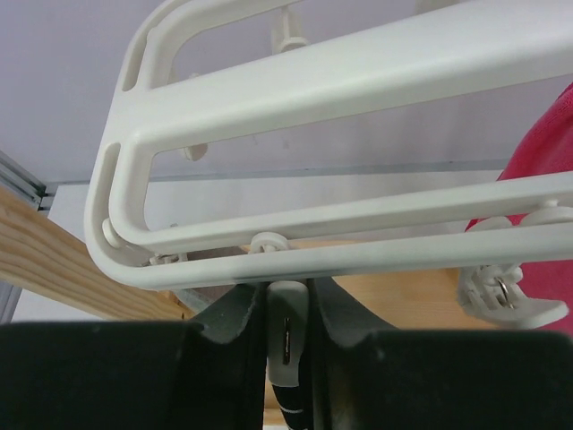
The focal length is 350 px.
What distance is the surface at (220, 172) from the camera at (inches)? Depth: 25.4 inches.
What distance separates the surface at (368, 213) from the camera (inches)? 4.0 inches from the camera.
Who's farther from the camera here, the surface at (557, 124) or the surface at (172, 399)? The surface at (557, 124) is further away.
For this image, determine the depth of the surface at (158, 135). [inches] Roughly 5.2 inches from the viewpoint.
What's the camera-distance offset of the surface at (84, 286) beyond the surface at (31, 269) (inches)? Close to 2.1 inches.
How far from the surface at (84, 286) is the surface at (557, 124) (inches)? That's roughly 15.6 inches.
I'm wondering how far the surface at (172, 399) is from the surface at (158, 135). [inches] Somewhere around 4.6 inches.
